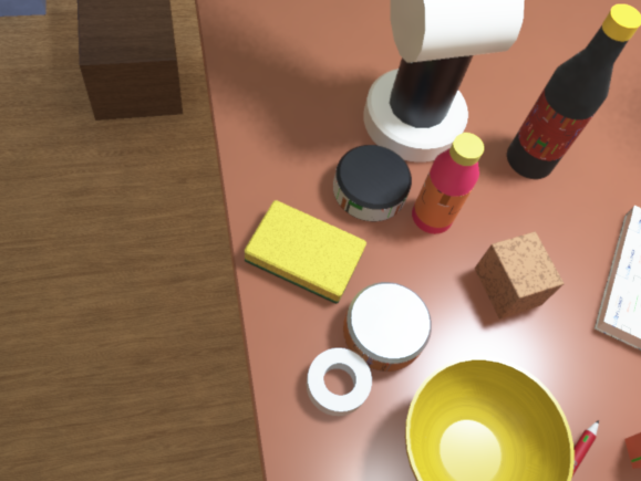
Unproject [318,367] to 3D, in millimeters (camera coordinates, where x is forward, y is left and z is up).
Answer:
(637, 2, -121)

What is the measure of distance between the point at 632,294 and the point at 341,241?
320 mm

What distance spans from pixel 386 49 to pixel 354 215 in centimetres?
26.4

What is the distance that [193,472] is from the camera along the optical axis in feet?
4.895

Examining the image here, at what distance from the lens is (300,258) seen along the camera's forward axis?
683 mm

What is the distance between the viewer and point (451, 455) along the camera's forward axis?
24.67 inches

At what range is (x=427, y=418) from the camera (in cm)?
63.0

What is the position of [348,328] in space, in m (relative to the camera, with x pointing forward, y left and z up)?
(0.647, -0.027, -0.086)

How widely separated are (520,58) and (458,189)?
32.7cm

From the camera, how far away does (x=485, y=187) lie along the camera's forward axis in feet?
2.562

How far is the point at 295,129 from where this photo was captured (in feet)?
2.588

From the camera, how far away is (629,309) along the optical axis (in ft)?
2.299

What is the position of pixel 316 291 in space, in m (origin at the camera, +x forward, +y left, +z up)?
(0.684, 0.004, -0.052)

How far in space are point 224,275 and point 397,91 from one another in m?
1.065

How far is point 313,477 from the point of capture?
0.608 meters

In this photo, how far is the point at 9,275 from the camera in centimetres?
165.9
